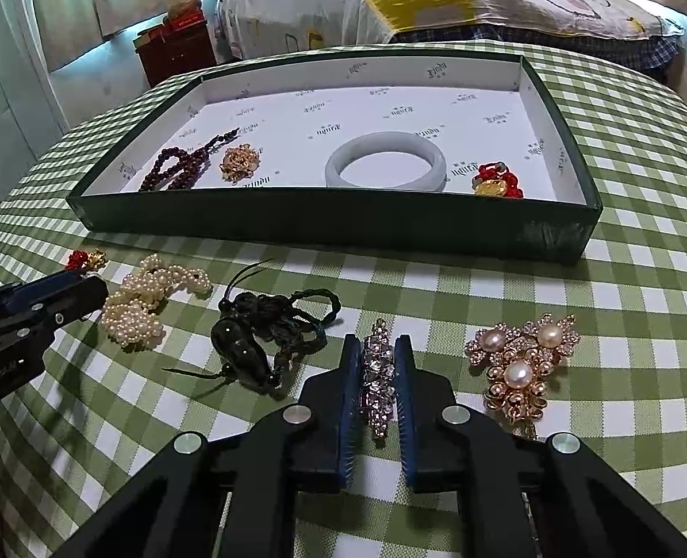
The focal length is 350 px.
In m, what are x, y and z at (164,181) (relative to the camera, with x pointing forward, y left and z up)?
(0.244, 0.141, 0.073)

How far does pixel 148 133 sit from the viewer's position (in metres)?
0.272

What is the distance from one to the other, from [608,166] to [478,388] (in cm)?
18.3

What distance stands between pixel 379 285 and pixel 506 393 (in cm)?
7.2

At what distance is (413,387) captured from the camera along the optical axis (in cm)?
9.0

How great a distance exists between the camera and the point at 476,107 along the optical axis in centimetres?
24.0

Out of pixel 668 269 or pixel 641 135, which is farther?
pixel 641 135

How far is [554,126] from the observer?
170 millimetres

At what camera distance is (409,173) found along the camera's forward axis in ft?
0.647

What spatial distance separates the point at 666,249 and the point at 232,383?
22.6cm

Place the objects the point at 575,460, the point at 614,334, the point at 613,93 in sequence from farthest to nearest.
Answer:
1. the point at 613,93
2. the point at 614,334
3. the point at 575,460

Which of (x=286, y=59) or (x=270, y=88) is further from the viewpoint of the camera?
(x=270, y=88)

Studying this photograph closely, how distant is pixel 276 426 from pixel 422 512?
59mm

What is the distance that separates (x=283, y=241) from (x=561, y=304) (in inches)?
5.32

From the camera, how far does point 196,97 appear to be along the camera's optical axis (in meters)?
0.323

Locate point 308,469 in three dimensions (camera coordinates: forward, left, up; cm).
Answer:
(6.7, 0.8, -4.0)

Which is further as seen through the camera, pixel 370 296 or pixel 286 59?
pixel 286 59

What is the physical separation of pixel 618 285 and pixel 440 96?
20.9 cm

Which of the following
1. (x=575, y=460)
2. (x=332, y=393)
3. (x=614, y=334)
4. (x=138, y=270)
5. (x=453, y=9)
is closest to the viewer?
(x=575, y=460)

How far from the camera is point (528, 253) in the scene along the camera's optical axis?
0.143 meters

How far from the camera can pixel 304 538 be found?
0.306 ft

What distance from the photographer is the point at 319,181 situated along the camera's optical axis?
0.205 m

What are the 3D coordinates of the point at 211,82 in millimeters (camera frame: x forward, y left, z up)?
(322, 148, 208)
